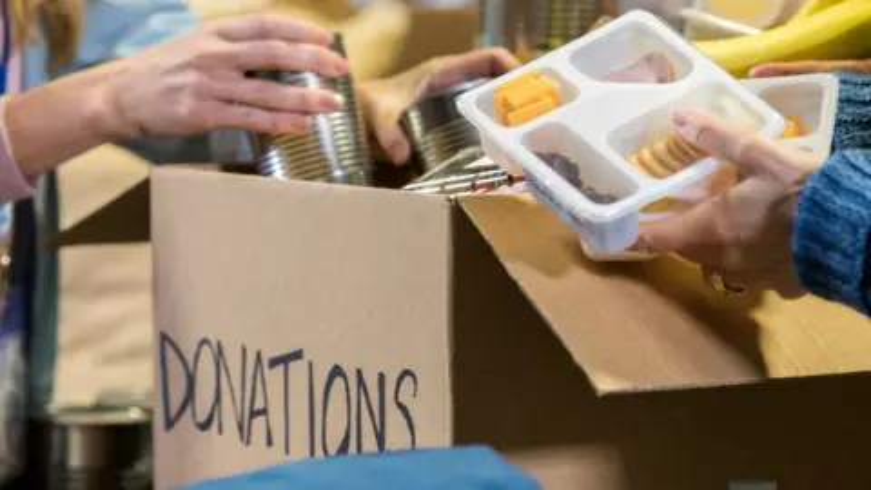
Question: Determine whether the clear plastic container at (614, 124) is narrower than 0.09 m. Answer yes or no.
Answer: no

Question: The orange vegetable at (525, 98), length end to end? (in m)
Answer: 0.042

Question: Which is the far one, the ribbed can at (323, 137) or the clear plastic container at (614, 124)?
Answer: ribbed can

Question: Camera-to-orange vegetable at (525, 98) range? (in m)
Answer: 1.026

